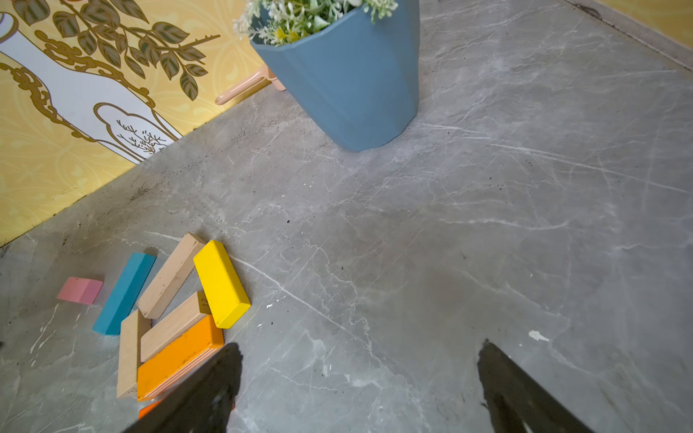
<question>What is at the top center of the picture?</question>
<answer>It is a blue-grey pot with white and green flowers or foliage in it.</answer>
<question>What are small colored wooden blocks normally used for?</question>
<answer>Stacking and building in play.</answer>
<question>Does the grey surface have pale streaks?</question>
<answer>Yes, it has pale streaks.</answer>
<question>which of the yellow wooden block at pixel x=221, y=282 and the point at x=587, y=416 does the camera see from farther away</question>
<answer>the yellow wooden block at pixel x=221, y=282</answer>
